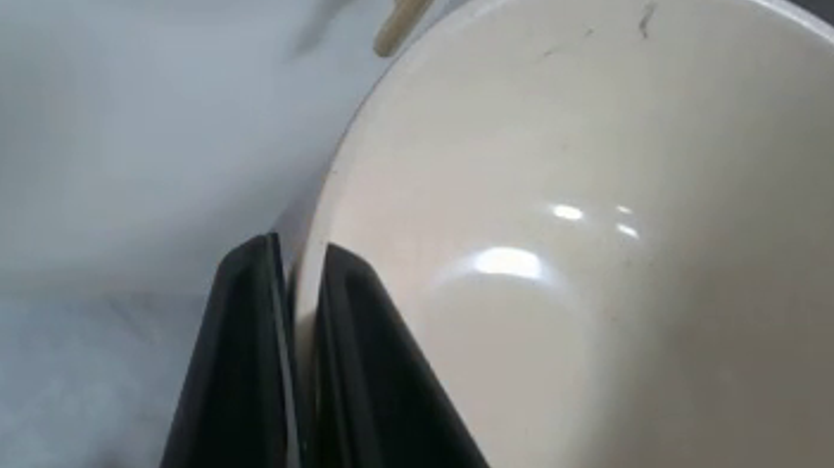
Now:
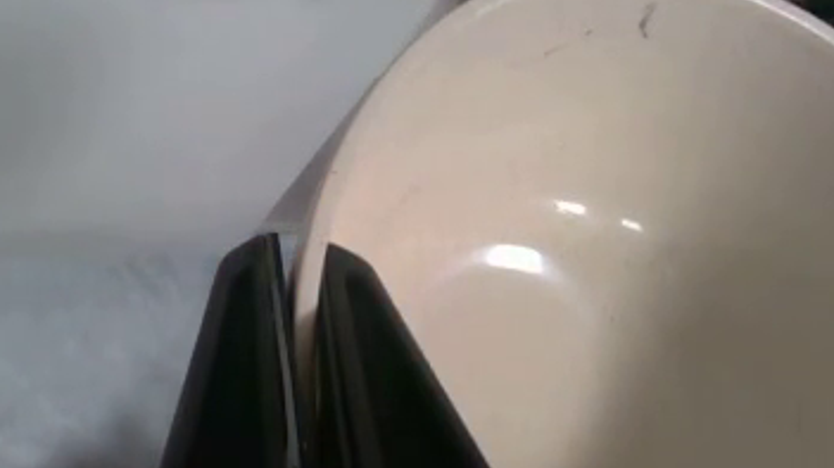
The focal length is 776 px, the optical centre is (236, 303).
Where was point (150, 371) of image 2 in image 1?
[135, 409]
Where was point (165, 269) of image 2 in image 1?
[150, 310]
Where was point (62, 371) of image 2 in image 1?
[49, 409]
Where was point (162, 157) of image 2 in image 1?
[149, 203]
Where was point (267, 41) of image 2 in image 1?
[247, 96]
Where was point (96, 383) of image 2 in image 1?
[82, 421]
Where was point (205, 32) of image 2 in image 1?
[189, 88]
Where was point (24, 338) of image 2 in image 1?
[12, 377]
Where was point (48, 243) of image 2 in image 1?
[37, 284]
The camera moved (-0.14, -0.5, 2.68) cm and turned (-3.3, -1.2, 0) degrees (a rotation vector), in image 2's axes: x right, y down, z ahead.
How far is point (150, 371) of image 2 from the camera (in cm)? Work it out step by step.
Match in image 1: (135, 409)
Lens distortion: small
Without the rotation = (135, 409) rotated by (3.3, 1.2, 0) degrees = (152, 364)
Parallax in y = 364 - 371 = -7 px, too small to triangulate
Estimated depth ≈ 81.9 cm
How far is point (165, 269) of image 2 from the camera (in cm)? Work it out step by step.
Match in image 1: (150, 310)
Lens distortion: small
Without the rotation = (150, 310) rotated by (3.3, 1.2, 0) degrees = (166, 265)
Parallax in y = 265 - 269 = -4 px, too small to triangulate
Estimated depth ≈ 83.9 cm
